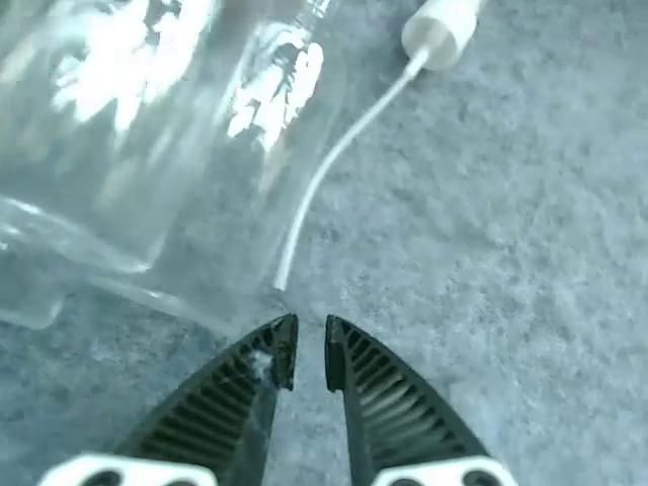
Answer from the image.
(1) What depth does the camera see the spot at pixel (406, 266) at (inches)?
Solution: 6.3 in.
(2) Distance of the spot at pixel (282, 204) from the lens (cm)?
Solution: 15.2 cm.
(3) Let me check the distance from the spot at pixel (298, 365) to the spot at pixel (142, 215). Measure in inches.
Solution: ~2.6 in
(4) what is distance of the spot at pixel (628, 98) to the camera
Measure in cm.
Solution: That's 20.5 cm.
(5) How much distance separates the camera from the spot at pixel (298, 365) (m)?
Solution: About 0.144 m from the camera.
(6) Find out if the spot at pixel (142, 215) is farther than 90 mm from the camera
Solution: Yes
